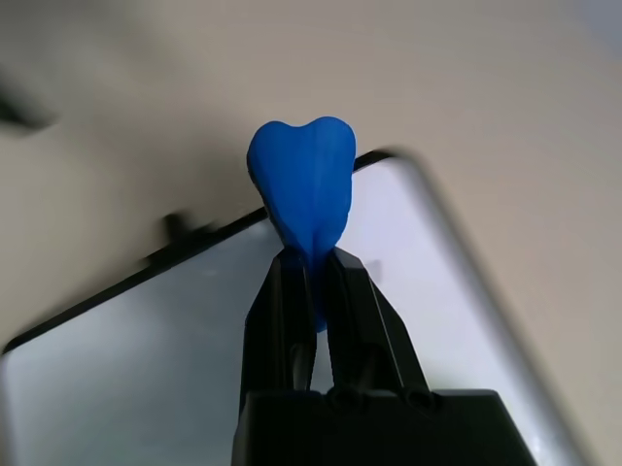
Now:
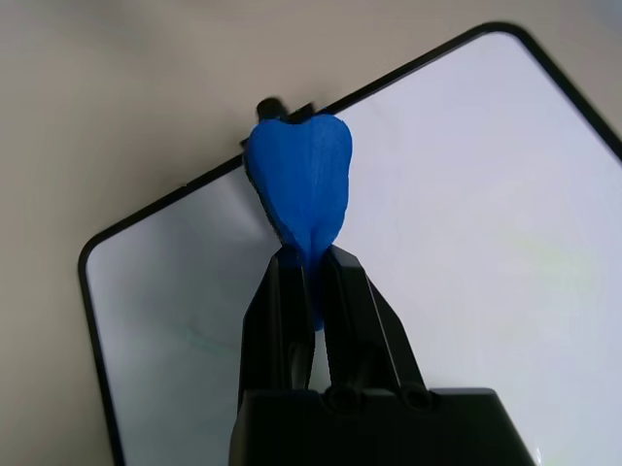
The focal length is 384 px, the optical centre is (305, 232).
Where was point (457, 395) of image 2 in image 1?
on the gripper
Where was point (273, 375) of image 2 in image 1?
on the gripper
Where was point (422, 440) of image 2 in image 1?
on the gripper
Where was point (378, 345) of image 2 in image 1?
on the gripper
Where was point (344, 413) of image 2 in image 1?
on the gripper
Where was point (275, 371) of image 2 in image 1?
on the gripper
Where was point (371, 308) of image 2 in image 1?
on the gripper
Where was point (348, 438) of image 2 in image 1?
on the gripper
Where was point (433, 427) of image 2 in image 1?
on the gripper
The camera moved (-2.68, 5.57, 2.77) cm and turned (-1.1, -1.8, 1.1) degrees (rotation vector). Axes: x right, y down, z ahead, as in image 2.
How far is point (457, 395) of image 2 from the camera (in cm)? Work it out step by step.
Match in image 1: it moves with the camera, so can't triangulate
Depth by eye: about 6.9 cm
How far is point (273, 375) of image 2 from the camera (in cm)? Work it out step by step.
Match in image 1: it moves with the camera, so can't triangulate
Depth by eye: about 7.5 cm
